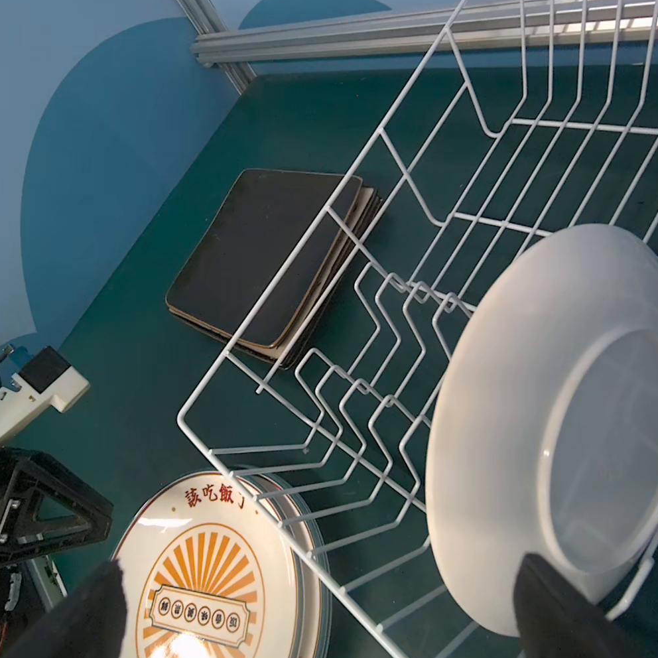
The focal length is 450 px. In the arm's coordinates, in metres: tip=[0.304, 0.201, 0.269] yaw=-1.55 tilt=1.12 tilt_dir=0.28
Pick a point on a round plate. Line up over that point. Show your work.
Round plate: pixel (215, 597)
Where the gripper would land: (494, 637)
Error right in the image ≈ -0.219 m
Error up in the image ≈ 0.027 m
Image right, in the arm's axes = (cos(yaw), sin(yaw)) = (cos(-1.55), sin(-1.55)) = (0.021, -1.000)
Image up, in the arm's axes = (-sin(yaw), cos(yaw)) = (1.000, 0.021)
Move = error right × image right + error up × image up = -0.219 × (0.021, -1.000) + 0.027 × (1.000, 0.021) = (0.022, 0.220) m
Target = tip + move = (0.304, 0.201) + (0.022, 0.220) = (0.326, 0.421) m
Distance to move = √(0.022² + 0.220²) = 0.221 m
Lined up before the move (within 0.02 m)? 0.221 ≥ 0.02, so no
